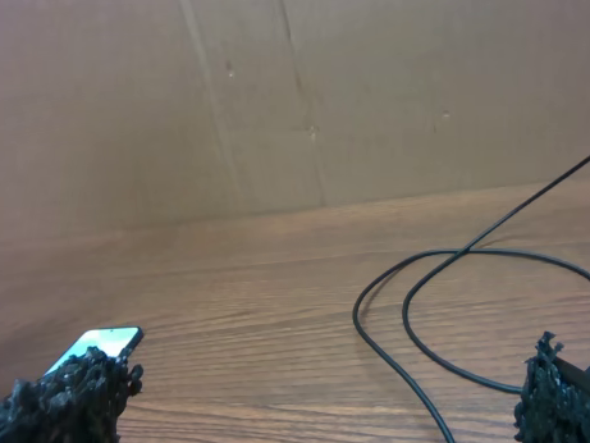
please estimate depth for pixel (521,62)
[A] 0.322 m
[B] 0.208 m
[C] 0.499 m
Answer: C
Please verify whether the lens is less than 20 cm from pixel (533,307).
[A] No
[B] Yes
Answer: A
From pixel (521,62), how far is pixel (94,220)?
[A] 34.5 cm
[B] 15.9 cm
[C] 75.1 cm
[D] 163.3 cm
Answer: C
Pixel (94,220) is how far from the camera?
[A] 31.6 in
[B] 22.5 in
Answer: A
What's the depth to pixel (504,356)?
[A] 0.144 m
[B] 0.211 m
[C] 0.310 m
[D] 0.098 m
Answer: C
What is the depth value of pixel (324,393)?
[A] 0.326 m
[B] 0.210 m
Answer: A
